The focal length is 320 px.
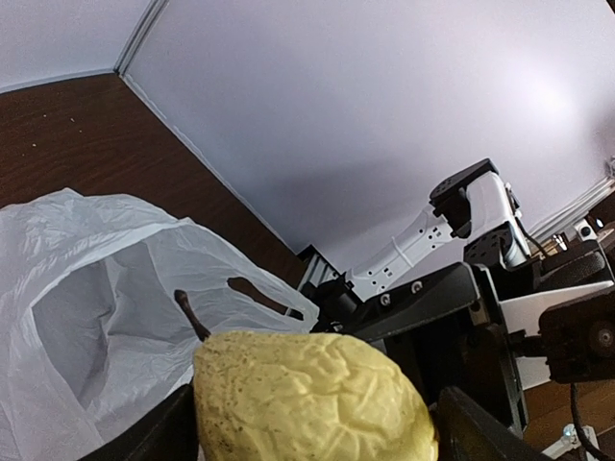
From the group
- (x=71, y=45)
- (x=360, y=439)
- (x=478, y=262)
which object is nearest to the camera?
(x=360, y=439)

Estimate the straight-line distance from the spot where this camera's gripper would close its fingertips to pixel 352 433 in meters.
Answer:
0.03

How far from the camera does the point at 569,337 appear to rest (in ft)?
0.33

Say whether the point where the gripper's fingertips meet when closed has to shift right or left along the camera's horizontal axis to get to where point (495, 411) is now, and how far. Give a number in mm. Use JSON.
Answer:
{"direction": "right", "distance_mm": 85}

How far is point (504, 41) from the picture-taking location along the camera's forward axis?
48.0 cm

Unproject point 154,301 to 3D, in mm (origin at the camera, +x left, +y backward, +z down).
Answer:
(206, -373, 78)

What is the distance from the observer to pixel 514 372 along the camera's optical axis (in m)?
0.13

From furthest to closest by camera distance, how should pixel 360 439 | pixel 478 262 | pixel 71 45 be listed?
pixel 71 45 → pixel 478 262 → pixel 360 439

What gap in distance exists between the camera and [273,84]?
25.05 inches

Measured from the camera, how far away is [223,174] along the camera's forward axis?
0.77m

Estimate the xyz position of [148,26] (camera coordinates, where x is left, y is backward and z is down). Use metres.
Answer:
(0.414, -0.606, -0.529)

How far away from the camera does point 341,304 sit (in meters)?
0.53

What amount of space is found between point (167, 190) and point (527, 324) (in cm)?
60.1

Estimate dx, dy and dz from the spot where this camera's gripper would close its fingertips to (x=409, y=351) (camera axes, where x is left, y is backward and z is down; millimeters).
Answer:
(-49, -67, 6)

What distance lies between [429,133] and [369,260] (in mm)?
299

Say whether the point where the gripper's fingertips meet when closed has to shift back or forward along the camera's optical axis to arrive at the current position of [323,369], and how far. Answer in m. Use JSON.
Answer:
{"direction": "back", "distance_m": 0.019}

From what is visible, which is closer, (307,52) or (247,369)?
(247,369)

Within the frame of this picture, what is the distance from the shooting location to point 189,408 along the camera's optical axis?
0.256 ft

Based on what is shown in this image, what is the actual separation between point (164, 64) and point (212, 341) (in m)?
0.81

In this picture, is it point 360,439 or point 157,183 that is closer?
point 360,439

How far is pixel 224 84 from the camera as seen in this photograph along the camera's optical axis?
66.0 cm

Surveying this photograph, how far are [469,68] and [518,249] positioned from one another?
0.46m

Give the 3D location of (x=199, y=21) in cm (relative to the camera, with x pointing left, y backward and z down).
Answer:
(26.8, -59.5, -50.3)

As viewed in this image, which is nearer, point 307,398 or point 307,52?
point 307,398

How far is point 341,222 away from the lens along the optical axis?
0.76 meters

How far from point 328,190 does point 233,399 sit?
0.67 metres

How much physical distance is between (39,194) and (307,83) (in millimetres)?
539
